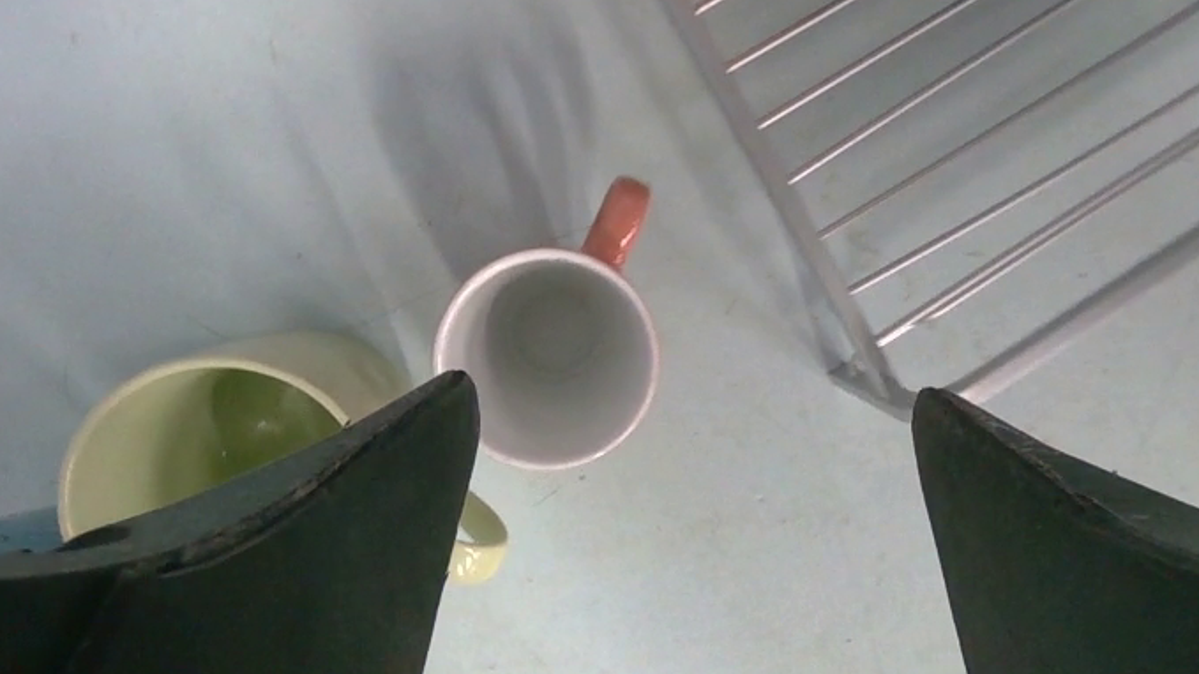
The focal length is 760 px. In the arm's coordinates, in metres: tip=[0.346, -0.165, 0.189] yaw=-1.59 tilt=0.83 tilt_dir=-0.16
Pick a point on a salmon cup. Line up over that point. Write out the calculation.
Salmon cup: at (551, 351)
Going straight down, the gripper lands at: (649, 353)
Gap right in the picture ≈ -0.033 m
Gap up in the picture ≈ -0.008 m
Picture right, in the arm's axes = (cos(yaw), sin(yaw)) = (cos(-1.59), sin(-1.59)) = (-0.019, -1.000)
Picture up, in the arm's axes = (-sin(yaw), cos(yaw)) = (1.000, -0.019)
Move = gap right * picture right + gap up * picture up = -0.033 * (-0.019, -1.000) + (-0.008) * (1.000, -0.019) = (-0.007, 0.033) m
Target = tip + move = (0.346, -0.165) + (-0.007, 0.033) = (0.339, -0.132) m
Distance to move = sqrt((-0.007)^2 + 0.033^2) = 0.034 m
Lined up before the move (within 0.02 m)? 0.034 >= 0.02, so no
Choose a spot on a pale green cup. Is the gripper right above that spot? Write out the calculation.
Pale green cup: at (212, 434)
Going straight down, the gripper lands at: (649, 353)
Gap right in the picture ≈ -0.161 m
Gap up in the picture ≈ -0.036 m
Picture right, in the arm's axes = (cos(yaw), sin(yaw)) = (cos(-1.59), sin(-1.59)) = (-0.019, -1.000)
Picture up, in the arm's axes = (-sin(yaw), cos(yaw)) = (1.000, -0.019)
Move = gap right * picture right + gap up * picture up = -0.161 * (-0.019, -1.000) + (-0.036) * (1.000, -0.019) = (-0.033, 0.162) m
Target = tip + move = (0.346, -0.165) + (-0.033, 0.162) = (0.313, -0.003) m
Distance to move = sqrt((-0.033)^2 + 0.162^2) = 0.165 m
Lined up (within 0.02 m)? 0.165 >= 0.02, so no
